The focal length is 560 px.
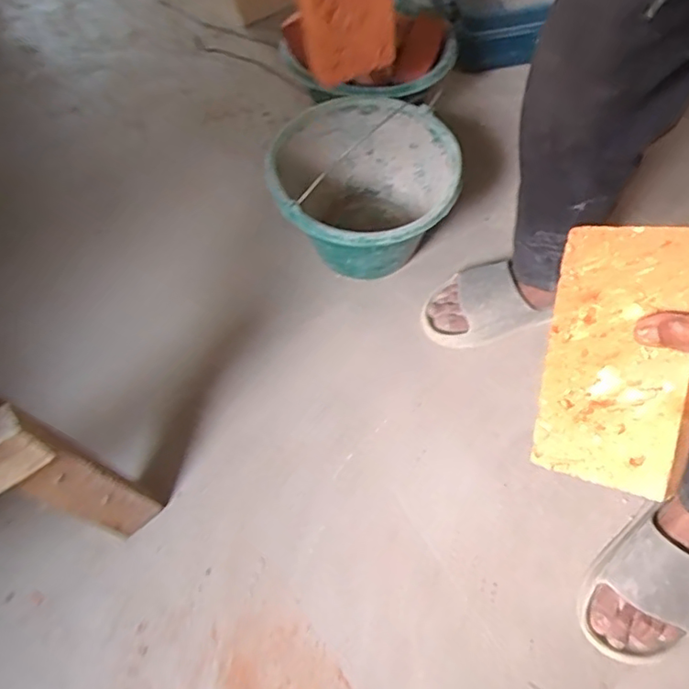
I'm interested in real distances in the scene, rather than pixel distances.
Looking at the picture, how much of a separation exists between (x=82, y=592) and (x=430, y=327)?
56.9 cm

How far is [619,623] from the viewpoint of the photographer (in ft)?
2.037

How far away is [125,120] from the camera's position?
111.8 cm

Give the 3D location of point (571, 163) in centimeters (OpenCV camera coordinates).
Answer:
(21.8, -17.4, 53.9)

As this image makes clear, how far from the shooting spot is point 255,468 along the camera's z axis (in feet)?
2.452

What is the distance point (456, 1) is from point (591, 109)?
67.1 cm

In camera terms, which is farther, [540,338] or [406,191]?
[406,191]

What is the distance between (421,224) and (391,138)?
22.2cm

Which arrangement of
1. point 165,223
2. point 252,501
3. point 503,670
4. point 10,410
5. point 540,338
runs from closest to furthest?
point 10,410 < point 503,670 < point 252,501 < point 540,338 < point 165,223

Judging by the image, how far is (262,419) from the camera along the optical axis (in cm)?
77.5

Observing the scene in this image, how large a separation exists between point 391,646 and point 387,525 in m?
0.135

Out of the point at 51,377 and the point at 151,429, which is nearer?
the point at 151,429

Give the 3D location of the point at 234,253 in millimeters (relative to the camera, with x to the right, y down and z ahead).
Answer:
(-209, -173, 1063)

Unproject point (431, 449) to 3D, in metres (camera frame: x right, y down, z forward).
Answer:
(0.119, 0.142, 0.760)

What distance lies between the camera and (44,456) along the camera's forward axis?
19.57 inches

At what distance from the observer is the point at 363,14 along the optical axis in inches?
24.62

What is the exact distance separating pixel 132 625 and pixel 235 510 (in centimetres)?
17.4

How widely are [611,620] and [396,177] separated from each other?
0.677 meters

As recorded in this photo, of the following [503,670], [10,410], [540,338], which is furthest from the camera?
[540,338]

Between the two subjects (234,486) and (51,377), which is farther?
(51,377)

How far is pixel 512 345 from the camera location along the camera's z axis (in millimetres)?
808

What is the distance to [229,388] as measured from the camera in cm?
81.2

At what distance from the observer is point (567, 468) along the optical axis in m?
0.421
